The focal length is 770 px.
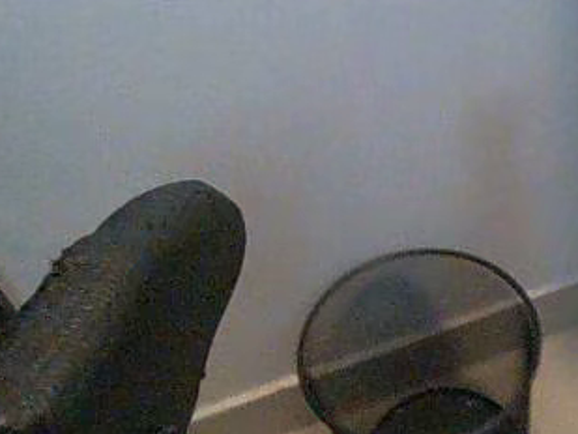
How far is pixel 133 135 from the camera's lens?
727 mm

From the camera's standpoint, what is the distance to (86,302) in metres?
0.07

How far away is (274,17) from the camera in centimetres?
68.2

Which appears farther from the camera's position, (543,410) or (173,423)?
(543,410)

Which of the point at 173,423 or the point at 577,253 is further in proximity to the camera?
the point at 577,253

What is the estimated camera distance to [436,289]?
0.88m

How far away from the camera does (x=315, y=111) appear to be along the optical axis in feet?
2.44

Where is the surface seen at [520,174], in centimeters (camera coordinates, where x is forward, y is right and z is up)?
(82.4, 25.8, 4.6)

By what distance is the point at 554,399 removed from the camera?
0.89 meters

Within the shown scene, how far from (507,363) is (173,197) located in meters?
0.88

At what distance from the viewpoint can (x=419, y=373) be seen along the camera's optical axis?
3.098 ft

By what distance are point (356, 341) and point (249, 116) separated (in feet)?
1.06

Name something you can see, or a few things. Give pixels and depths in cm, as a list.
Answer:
- bin (421, 397): 94.8 cm

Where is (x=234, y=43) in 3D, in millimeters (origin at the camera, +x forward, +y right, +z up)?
(691, -47, 155)

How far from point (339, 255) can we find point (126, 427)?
2.572 ft

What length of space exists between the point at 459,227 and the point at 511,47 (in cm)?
21.9

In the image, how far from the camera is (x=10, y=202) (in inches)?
29.14
